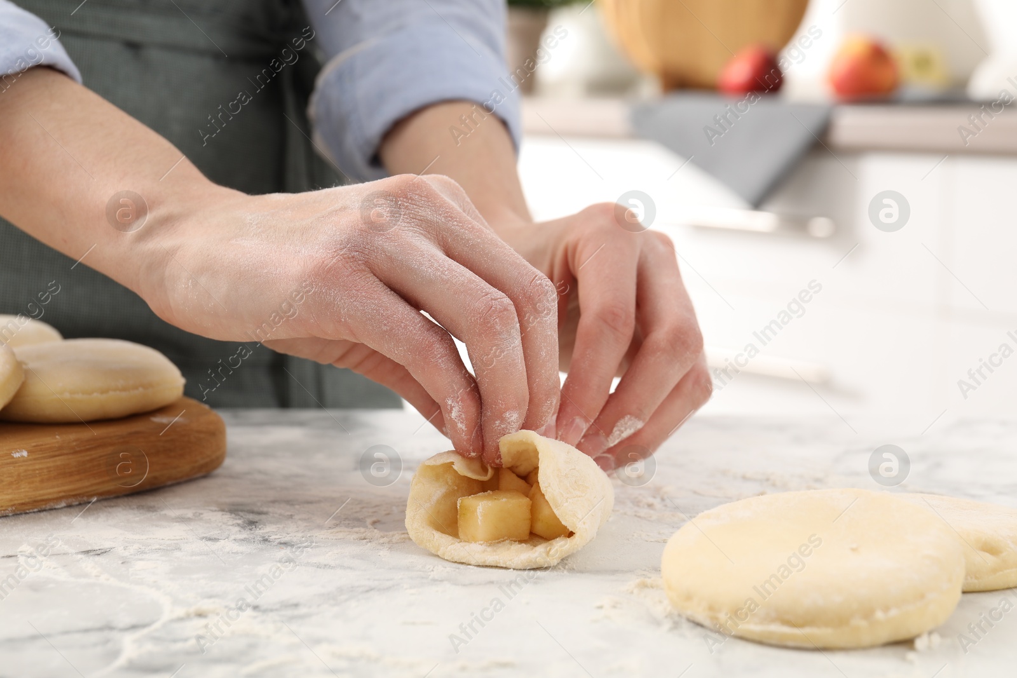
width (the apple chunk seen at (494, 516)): 21 mm
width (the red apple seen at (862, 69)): 64 mm
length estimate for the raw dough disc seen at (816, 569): 107 mm
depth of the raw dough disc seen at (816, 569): 503 mm
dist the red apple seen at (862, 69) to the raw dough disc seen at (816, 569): 952 mm
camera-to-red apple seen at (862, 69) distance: 1364 mm
